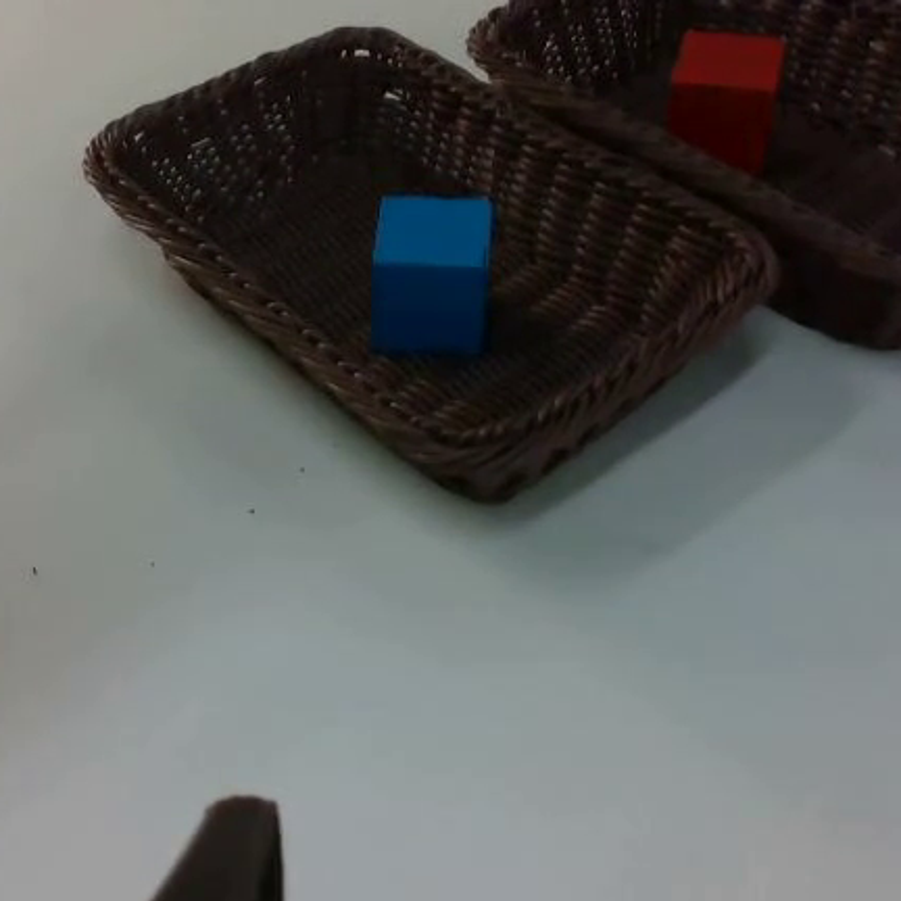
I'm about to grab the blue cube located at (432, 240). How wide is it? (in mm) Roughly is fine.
48 mm
